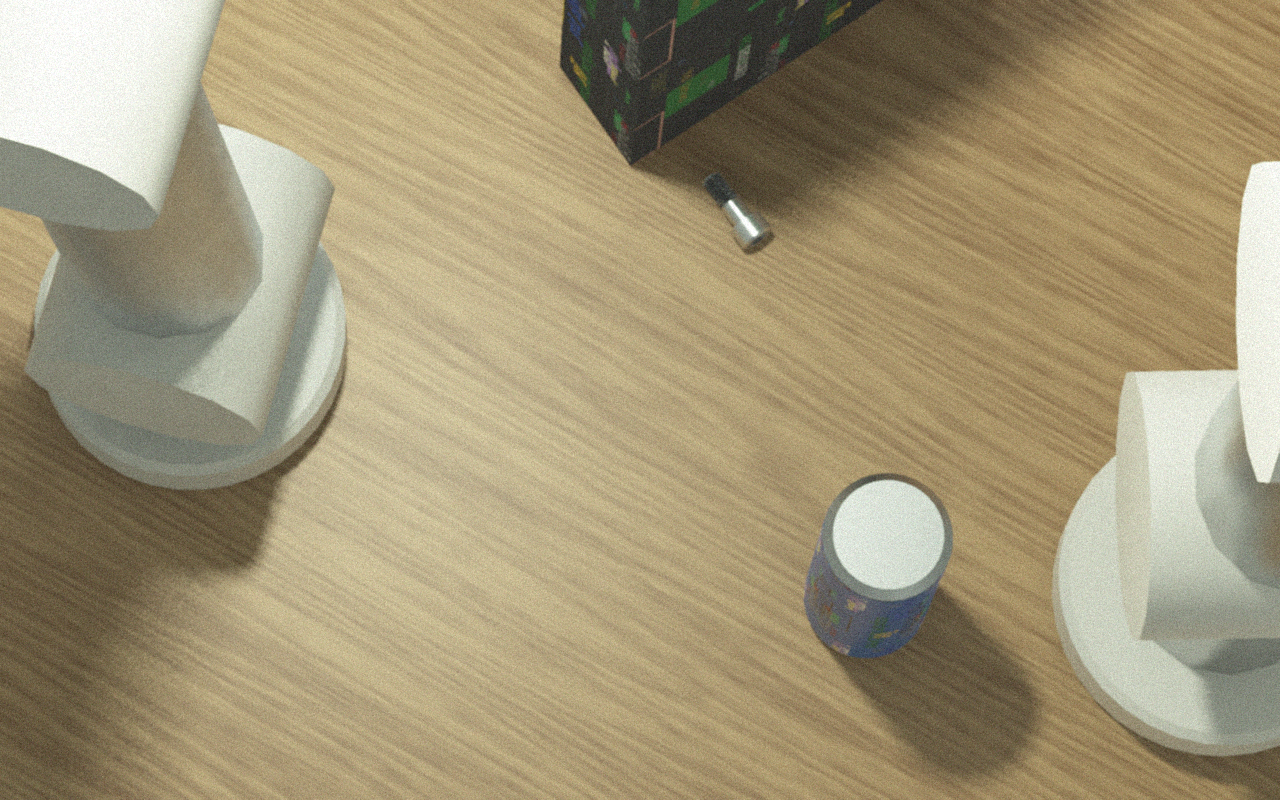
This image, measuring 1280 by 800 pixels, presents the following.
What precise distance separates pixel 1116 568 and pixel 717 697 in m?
0.178

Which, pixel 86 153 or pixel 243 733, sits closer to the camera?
pixel 86 153

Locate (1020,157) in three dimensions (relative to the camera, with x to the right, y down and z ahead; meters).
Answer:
(0.167, -0.106, 2.316)

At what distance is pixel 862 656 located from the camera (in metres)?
2.254

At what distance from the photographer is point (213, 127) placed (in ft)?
6.523

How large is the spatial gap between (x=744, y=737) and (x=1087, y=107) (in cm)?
31.9

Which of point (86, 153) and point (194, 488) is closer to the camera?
point (86, 153)

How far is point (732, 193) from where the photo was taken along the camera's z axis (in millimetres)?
2298

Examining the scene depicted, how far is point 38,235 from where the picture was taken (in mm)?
2294

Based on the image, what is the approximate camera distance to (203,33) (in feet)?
6.124

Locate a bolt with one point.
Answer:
(737,212)

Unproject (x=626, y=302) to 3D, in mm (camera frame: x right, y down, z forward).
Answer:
(-6, -42, 2295)

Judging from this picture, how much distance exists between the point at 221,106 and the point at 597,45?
0.624ft

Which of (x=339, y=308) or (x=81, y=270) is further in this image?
(x=339, y=308)

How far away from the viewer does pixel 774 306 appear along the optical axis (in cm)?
229.7

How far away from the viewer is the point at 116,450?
88.14 inches

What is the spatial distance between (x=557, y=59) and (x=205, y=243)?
324 millimetres

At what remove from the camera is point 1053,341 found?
229.7 centimetres
